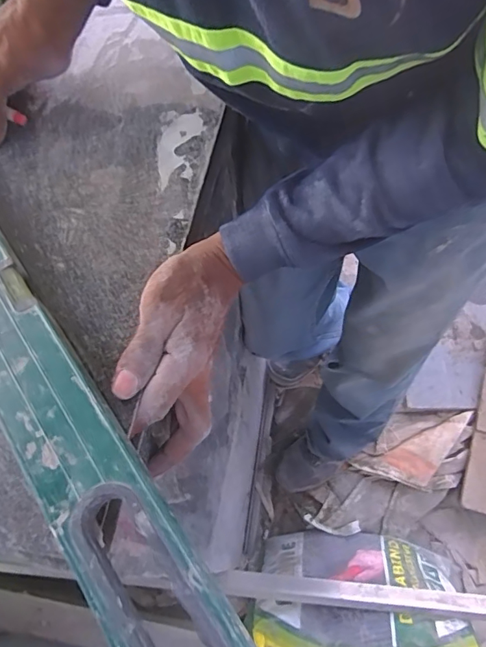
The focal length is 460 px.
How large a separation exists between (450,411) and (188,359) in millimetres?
922

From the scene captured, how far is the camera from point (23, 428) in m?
0.287

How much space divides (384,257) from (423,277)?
0.044m

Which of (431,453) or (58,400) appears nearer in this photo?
(58,400)

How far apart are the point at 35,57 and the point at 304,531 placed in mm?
967

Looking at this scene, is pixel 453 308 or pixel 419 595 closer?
pixel 453 308

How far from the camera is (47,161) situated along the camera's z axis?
426 mm

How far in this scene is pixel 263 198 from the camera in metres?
0.336

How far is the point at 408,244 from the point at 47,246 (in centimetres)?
33.4

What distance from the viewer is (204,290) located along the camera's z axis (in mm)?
320

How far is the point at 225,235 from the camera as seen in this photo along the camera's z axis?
1.100 ft

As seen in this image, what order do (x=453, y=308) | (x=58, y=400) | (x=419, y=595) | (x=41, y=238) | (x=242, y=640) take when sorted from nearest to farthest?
(x=242, y=640) → (x=58, y=400) → (x=41, y=238) → (x=453, y=308) → (x=419, y=595)

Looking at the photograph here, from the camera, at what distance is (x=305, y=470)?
1.012 meters

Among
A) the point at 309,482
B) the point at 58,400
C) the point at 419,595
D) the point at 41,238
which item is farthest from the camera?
the point at 309,482

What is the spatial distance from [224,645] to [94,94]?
47.6 centimetres

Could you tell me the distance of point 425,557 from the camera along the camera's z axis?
0.975 meters

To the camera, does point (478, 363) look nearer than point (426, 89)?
No

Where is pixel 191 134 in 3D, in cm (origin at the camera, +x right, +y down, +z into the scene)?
(-4.7, -17.3, 43.1)

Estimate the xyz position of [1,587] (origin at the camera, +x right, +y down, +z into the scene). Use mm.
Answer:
(-509, 559, 961)

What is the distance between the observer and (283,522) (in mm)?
1052

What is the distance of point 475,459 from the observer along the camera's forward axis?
1.006 m

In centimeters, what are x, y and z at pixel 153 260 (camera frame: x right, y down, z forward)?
(-7.1, -4.9, 36.8)

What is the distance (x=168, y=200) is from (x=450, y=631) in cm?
90.4
